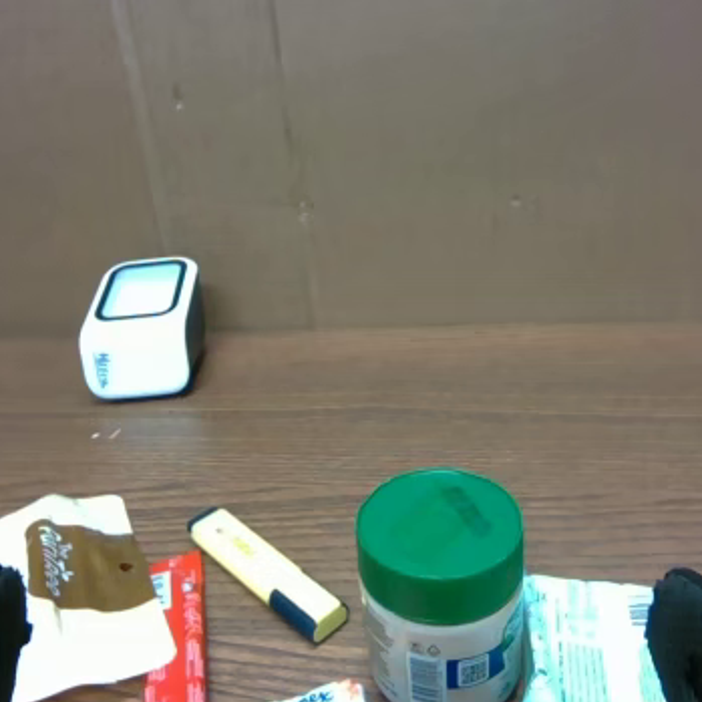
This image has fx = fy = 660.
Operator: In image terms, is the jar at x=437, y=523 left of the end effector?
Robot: No
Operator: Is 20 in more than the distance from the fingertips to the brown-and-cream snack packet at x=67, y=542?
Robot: Yes
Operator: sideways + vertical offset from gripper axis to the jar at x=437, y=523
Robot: Right: 3.7 cm; down: 9.1 cm
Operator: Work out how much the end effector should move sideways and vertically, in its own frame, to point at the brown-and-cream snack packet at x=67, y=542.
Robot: Left: 15.0 cm; down: 16.6 cm
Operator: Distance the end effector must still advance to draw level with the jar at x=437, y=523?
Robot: 13.1 cm
